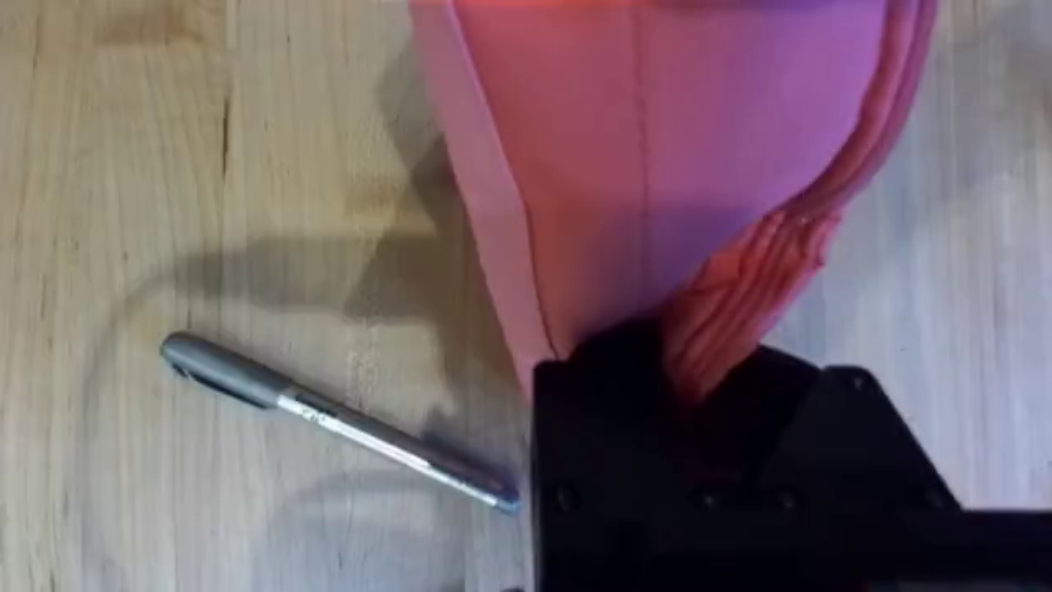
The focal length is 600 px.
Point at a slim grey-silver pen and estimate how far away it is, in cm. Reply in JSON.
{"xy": [337, 421], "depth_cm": 22.5}
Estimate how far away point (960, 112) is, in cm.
28.3
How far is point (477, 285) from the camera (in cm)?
24.2
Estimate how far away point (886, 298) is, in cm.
27.1
